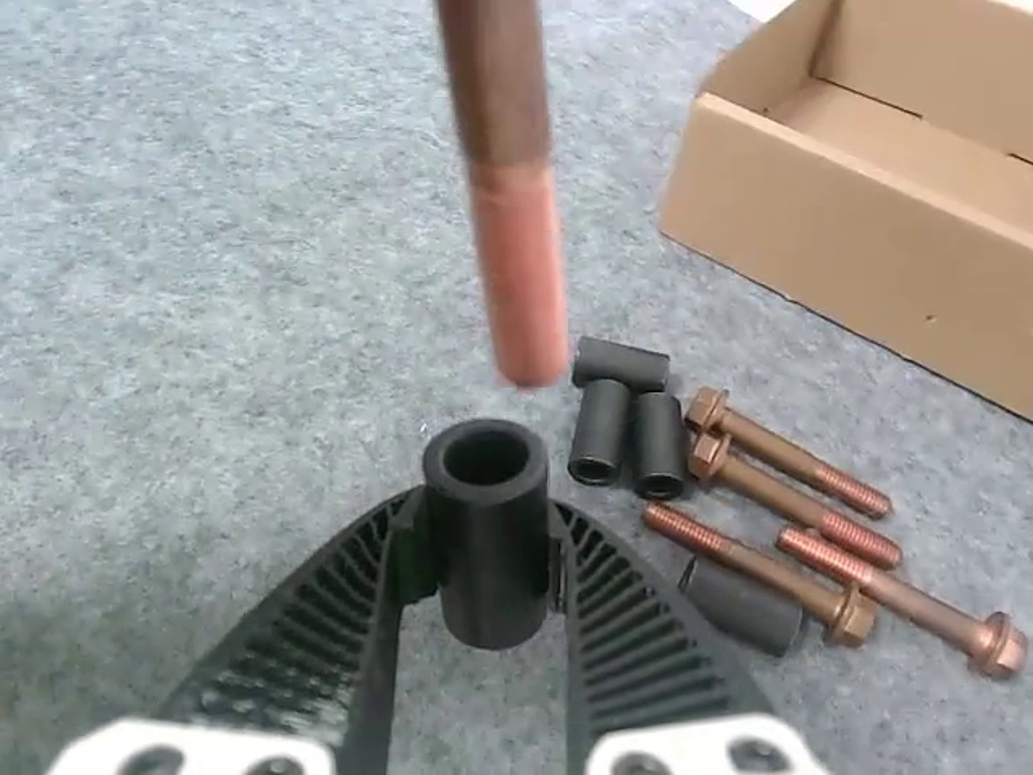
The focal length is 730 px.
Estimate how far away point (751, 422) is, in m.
0.260
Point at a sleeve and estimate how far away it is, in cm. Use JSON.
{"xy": [483, 565], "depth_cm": 11.8}
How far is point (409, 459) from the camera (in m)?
0.252
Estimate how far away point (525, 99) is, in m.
0.070
